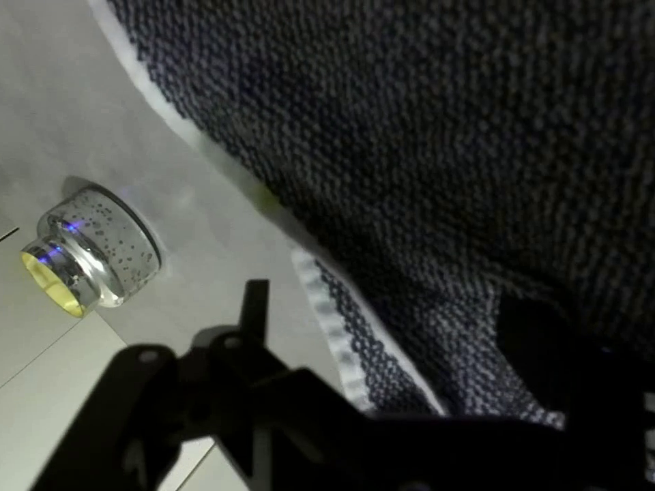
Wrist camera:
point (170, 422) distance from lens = 0.110 m
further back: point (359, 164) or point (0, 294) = point (0, 294)
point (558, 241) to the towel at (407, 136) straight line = 0.053 m
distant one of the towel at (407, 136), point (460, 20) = the towel at (407, 136)
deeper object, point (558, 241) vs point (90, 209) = point (90, 209)
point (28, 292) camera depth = 1.651 m
